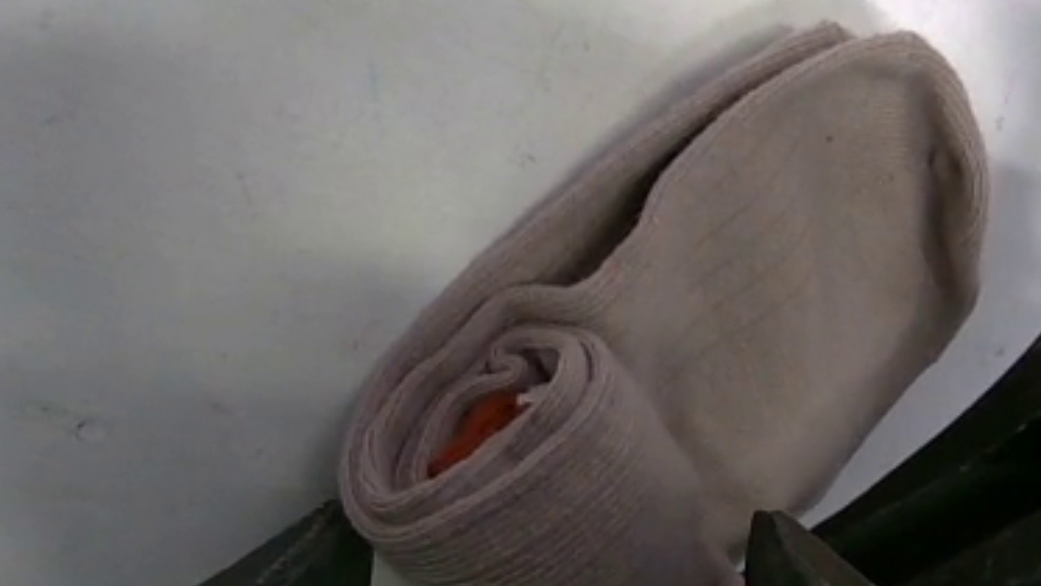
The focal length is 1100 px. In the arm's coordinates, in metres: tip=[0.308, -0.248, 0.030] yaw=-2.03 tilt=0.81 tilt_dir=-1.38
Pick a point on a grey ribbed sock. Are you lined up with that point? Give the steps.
Grey ribbed sock: pixel (718, 308)
Going straight down, the gripper lands at: (555, 530)
Offset right in the image ≈ 0.039 m
Offset up in the image ≈ 0.021 m
Image right, in the arm's axes = (cos(yaw), sin(yaw)) = (cos(-2.03), sin(-2.03)) = (-0.443, -0.896)
Image up, in the arm's axes = (-sin(yaw), cos(yaw)) = (0.896, -0.443)
Move = offset right * image right + offset up * image up = 0.039 * (-0.443, -0.896) + 0.021 * (0.896, -0.443) = (0.002, -0.044) m
Target = tip + move = (0.308, -0.248) + (0.002, -0.044) = (0.310, -0.292) m
Length of the move = sqrt(0.002^2 + (-0.044)^2) = 0.044 m
Lined up (within 0.02 m)? 0.044 >= 0.02, so no
